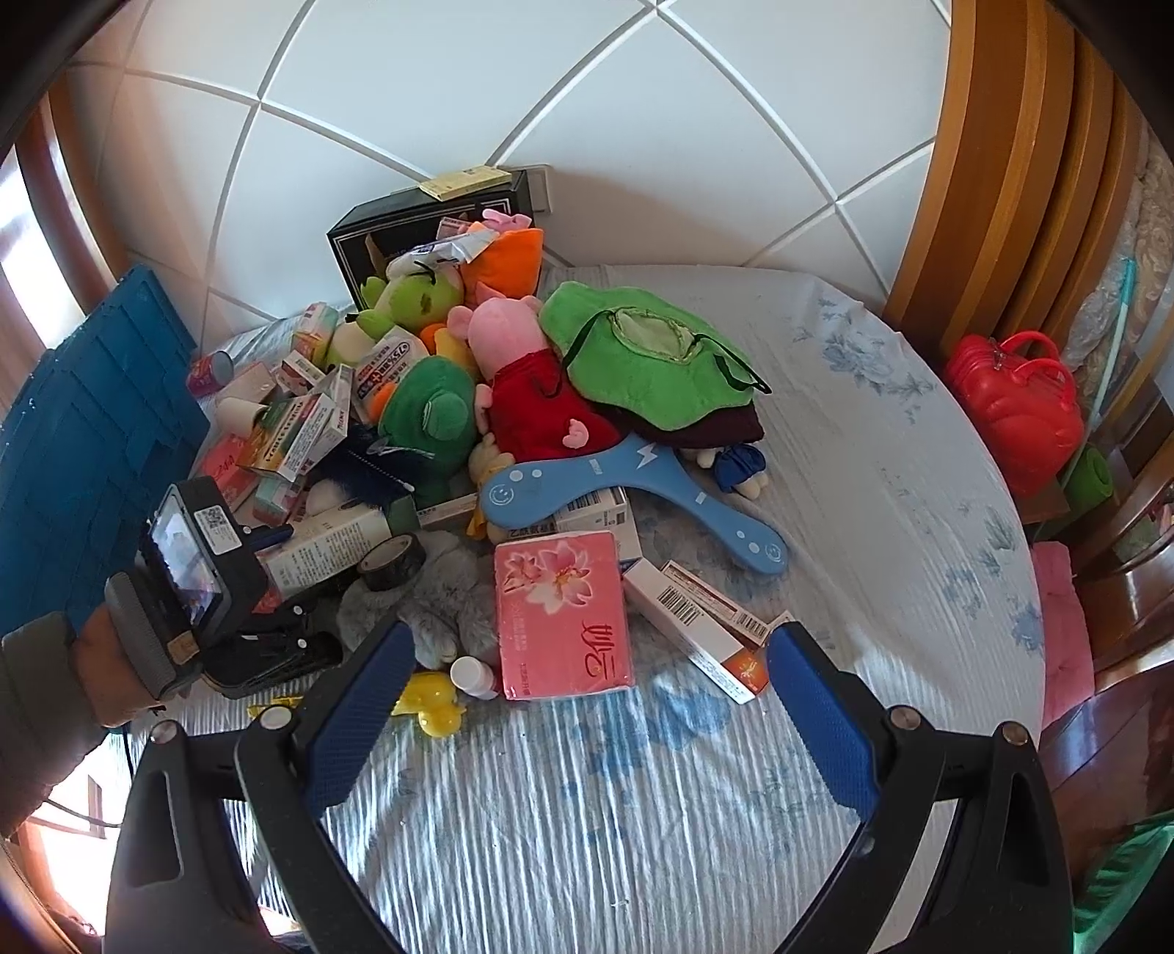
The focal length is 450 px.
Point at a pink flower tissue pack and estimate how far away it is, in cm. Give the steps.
Pixel: (560, 613)
Endpoints: (496, 622), (624, 609)
Span in the image = sqrt((624 - 496)^2 + (622 - 609)^2) = 129 px
Actual span ≈ 9.0 cm
Depth = focal length * actual span / span in the image = 450 * 9.0 / 129 = 31.4 cm
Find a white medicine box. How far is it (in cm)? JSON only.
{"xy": [330, 547], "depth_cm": 31.7}
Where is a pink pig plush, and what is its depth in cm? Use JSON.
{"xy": [529, 382], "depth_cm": 38.0}
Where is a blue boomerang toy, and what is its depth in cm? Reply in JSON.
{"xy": [631, 465], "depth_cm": 37.9}
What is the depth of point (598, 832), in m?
0.266
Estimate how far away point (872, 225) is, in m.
0.563
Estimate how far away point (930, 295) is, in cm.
54.8
